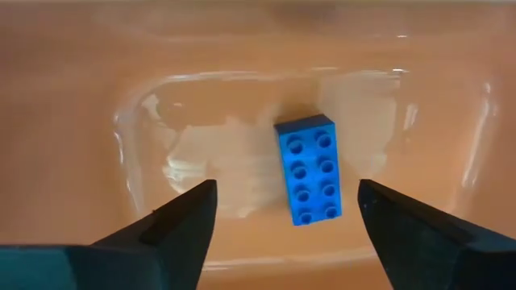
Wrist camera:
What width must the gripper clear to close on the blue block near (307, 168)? 33 mm.
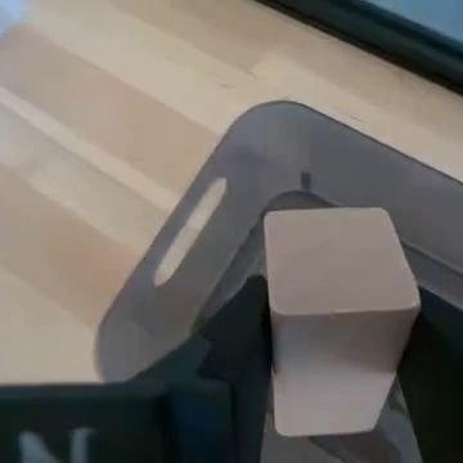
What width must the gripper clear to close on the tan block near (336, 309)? 29 mm.
